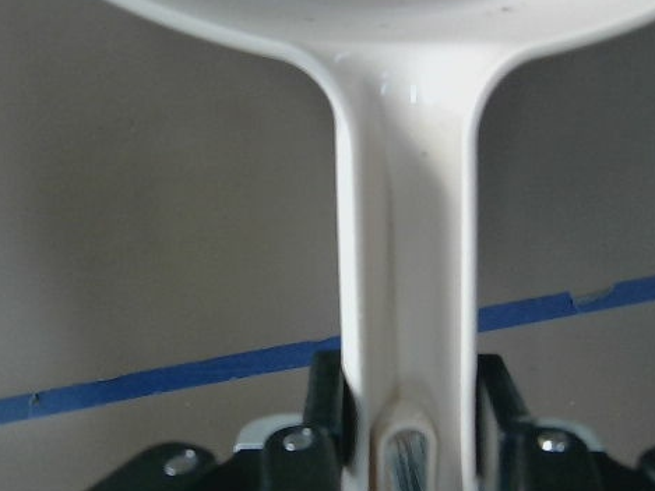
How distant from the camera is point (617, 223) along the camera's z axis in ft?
0.737

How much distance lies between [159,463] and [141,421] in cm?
13.6

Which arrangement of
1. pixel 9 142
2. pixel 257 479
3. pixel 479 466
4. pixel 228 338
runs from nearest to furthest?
pixel 257 479, pixel 479 466, pixel 9 142, pixel 228 338

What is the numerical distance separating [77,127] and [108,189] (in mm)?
21

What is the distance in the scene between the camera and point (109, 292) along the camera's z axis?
21.8 centimetres

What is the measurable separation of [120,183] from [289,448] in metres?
0.133

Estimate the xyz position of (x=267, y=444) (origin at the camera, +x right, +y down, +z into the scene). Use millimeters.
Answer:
(-10, 32, 105)

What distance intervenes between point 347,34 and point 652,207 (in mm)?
139

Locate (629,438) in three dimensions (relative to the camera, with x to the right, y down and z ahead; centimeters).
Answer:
(11.5, 7.4, 24.2)

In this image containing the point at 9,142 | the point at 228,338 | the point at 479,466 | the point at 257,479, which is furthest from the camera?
the point at 228,338

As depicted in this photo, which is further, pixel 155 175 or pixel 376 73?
pixel 155 175

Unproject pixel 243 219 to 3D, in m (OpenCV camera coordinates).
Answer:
(-0.028, -0.009, 0.214)

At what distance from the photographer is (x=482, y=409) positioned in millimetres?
133

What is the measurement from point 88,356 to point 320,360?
0.115m

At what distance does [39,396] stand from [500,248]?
0.545 ft

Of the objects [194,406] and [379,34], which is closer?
[379,34]

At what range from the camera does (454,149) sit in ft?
0.456

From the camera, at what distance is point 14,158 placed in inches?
8.09

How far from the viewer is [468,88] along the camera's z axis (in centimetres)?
13.8

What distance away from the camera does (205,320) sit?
223 millimetres

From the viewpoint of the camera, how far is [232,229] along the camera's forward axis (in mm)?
215

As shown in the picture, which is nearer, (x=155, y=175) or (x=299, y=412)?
(x=155, y=175)

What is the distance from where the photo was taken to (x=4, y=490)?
229 mm
